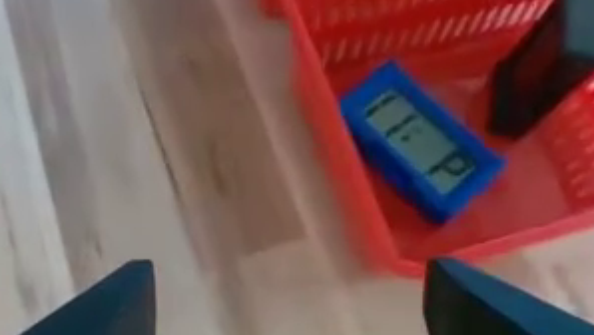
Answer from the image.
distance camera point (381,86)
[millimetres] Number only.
262
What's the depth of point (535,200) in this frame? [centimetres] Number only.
27.1
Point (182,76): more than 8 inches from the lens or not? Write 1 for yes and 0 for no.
1
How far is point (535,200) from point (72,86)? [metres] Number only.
0.194
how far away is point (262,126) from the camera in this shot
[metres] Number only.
0.265
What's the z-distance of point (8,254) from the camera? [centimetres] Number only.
22.4
